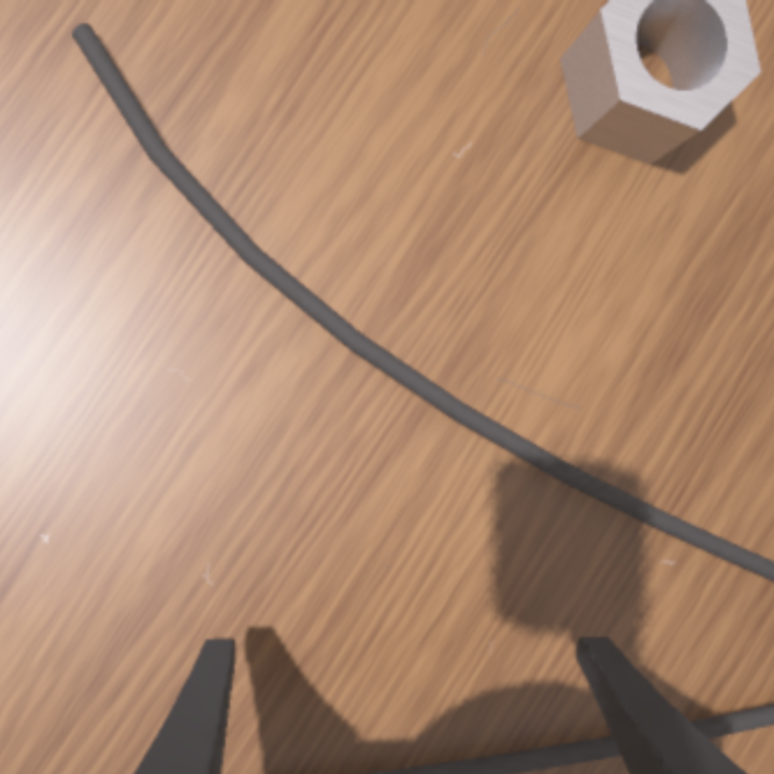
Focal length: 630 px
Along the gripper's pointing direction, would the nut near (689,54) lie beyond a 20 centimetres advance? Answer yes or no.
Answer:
no
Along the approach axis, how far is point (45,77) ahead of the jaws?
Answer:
7.2 centimetres
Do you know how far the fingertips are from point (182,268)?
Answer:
10.9 centimetres
